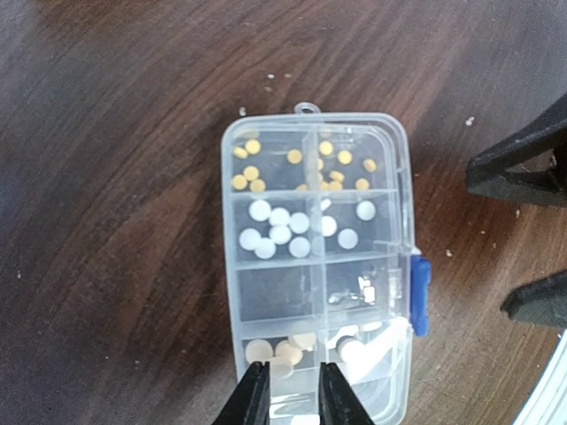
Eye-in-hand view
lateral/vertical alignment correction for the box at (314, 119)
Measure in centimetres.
right by 0.7 centimeters / up by 7.7 centimeters
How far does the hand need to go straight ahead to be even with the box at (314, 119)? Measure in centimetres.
5.6 centimeters
